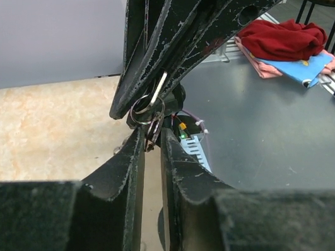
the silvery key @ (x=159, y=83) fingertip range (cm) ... 3.4
